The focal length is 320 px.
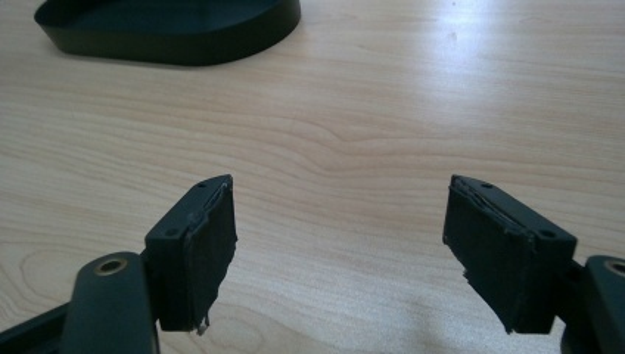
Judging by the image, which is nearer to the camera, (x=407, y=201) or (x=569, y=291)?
(x=569, y=291)

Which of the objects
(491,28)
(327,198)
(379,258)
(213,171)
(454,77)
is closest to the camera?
(379,258)

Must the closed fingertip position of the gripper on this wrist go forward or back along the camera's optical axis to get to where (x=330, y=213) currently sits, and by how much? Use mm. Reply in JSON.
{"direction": "forward", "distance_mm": 54}

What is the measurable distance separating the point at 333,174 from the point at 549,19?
0.731 feet

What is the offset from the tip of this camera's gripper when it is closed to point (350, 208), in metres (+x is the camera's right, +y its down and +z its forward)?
(0.011, 0.010, 0.054)

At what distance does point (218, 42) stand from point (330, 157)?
5.87 inches

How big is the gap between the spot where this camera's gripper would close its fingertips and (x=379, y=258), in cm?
5.2

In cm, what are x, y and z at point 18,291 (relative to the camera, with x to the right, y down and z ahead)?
(-14.8, 5.8, 16.1)

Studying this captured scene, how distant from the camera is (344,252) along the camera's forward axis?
0.498 ft

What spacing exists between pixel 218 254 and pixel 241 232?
0.272ft

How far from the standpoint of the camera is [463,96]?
8.17 inches

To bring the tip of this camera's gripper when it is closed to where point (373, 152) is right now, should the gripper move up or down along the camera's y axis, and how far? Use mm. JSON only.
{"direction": "up", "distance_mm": 21}

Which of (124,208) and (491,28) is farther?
(491,28)

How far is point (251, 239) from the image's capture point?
0.162 meters

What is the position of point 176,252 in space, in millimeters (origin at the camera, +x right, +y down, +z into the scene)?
(-28, 16, 66)

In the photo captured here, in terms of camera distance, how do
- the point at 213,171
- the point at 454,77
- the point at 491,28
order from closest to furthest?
the point at 213,171 → the point at 454,77 → the point at 491,28

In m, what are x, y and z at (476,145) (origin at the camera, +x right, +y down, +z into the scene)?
(0.094, -0.018, 0.182)

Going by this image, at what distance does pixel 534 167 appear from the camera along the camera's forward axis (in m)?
0.168

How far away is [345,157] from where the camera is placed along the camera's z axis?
18.8 centimetres

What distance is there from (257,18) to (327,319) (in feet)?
0.772

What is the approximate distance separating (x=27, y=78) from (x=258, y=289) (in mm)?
332

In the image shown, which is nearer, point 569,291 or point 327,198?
point 569,291

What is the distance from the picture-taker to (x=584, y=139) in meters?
0.175

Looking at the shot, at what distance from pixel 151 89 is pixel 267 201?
0.537ft

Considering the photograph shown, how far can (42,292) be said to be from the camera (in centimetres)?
15.9

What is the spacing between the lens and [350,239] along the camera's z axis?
0.510 feet

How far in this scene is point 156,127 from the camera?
22.9 centimetres
